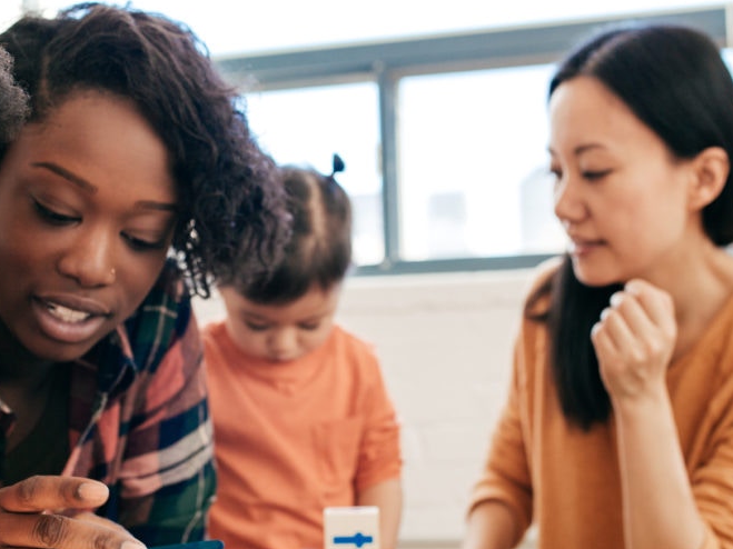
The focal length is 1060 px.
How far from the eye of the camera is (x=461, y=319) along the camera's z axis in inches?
78.6

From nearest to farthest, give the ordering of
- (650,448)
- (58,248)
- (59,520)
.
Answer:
1. (59,520)
2. (58,248)
3. (650,448)

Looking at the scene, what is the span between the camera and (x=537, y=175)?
2194mm

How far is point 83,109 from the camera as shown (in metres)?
0.92

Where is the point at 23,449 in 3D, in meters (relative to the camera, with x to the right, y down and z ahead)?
(-0.33, 0.17, 1.00)

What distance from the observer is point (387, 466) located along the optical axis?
5.15 ft

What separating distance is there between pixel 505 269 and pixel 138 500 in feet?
4.22

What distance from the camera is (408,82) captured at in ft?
7.42

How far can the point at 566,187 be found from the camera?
1.36 metres

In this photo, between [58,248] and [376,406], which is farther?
[376,406]

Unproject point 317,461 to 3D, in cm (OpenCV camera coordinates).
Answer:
(-7, 27, 151)

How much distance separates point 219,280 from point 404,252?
1046 millimetres

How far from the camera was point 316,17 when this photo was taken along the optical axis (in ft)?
7.51

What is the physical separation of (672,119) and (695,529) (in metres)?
0.50

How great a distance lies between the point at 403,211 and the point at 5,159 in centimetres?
136

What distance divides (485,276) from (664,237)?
2.37 feet

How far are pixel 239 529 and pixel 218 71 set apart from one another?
640 millimetres

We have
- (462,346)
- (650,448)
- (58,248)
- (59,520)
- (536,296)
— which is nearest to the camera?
(59,520)

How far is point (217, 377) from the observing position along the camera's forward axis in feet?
5.03

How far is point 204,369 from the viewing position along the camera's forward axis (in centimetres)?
111

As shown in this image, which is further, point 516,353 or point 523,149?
point 523,149

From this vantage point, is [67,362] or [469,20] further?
[469,20]

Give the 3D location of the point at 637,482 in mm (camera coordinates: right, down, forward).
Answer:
(285, 221, 1157)
